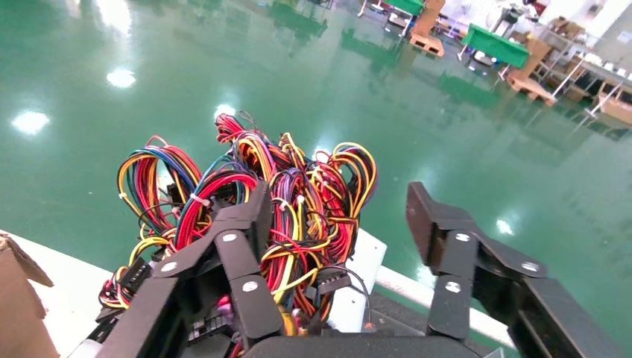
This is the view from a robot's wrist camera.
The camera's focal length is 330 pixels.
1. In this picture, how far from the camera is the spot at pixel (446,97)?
340 centimetres.
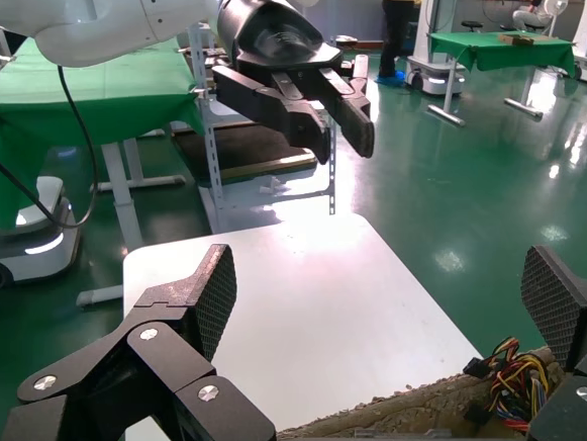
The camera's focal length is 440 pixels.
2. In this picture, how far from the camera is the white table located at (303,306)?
85 centimetres.
